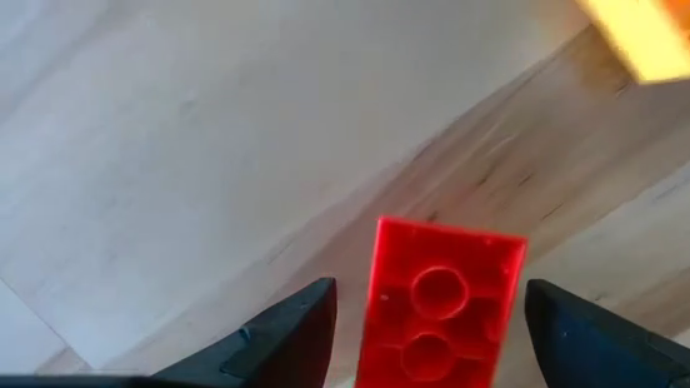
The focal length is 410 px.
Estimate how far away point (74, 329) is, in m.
0.116
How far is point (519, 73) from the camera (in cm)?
10.1
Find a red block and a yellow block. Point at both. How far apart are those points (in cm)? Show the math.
Red block: at (444, 270), depth: about 9.1 cm
Yellow block: at (669, 35), depth: about 7.7 cm
Offset across the image: about 6.3 cm
Depth offset = 9.1 - 7.7 = 1.4 cm
Straight-line distance = sqrt(offset across the image^2 + depth offset^2) = sqrt(6.3^2 + 1.4^2) = 6.5 cm
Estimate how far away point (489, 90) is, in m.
0.102
